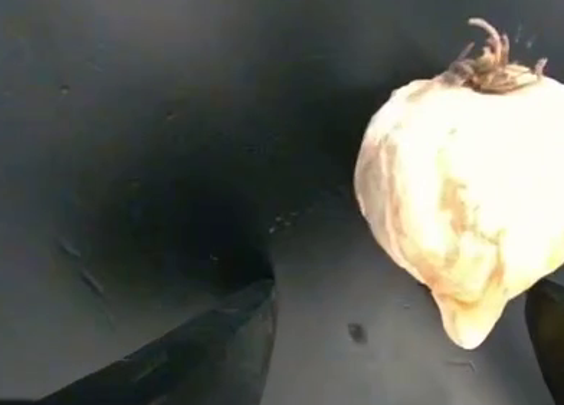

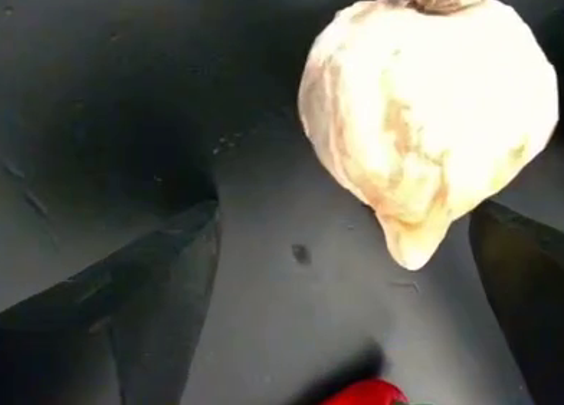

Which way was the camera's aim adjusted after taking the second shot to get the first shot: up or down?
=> up
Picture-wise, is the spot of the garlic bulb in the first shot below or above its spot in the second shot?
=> below
